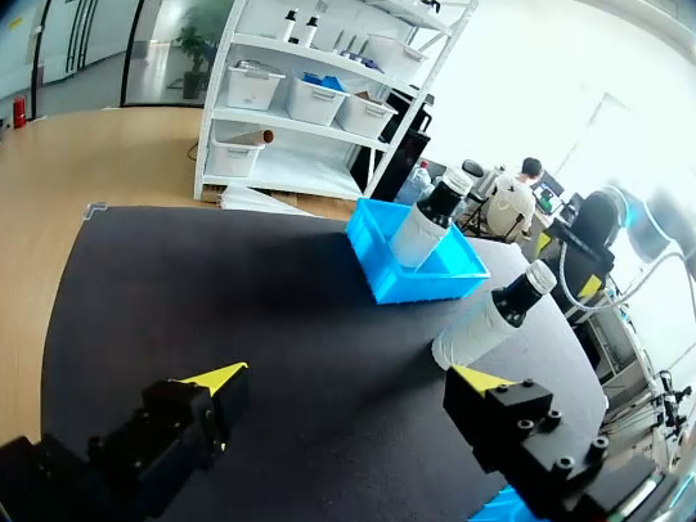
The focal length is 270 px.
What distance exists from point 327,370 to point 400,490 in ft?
0.55

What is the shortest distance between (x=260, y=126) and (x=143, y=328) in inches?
62.11

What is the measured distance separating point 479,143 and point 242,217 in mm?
2549

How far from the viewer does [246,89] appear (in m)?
1.09

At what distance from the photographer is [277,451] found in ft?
0.67

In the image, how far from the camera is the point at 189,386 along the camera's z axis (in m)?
0.07

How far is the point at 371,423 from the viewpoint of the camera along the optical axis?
0.862 feet

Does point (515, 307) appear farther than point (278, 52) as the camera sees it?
No

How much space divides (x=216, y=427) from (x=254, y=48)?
184.2 centimetres

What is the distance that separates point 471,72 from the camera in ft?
5.57

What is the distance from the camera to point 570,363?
1.711 ft

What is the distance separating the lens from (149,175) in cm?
140.6

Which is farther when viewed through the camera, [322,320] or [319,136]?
[319,136]

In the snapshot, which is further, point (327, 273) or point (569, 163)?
point (569, 163)

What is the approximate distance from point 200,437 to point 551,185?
3088 mm

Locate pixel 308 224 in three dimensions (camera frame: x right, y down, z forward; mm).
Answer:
(-68, -63, 458)

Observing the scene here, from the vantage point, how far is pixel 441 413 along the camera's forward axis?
30.2 cm

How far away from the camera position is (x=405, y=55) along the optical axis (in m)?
1.14

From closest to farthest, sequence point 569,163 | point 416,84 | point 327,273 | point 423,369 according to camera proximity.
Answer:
point 423,369 → point 327,273 → point 416,84 → point 569,163

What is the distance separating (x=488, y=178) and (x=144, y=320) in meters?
2.79

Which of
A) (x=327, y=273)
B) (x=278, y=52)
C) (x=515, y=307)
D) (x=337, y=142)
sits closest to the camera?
(x=515, y=307)

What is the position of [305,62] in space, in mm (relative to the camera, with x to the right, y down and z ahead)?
(-266, -1267, 1370)

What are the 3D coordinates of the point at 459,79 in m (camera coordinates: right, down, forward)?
(0.926, -1.519, 1.738)
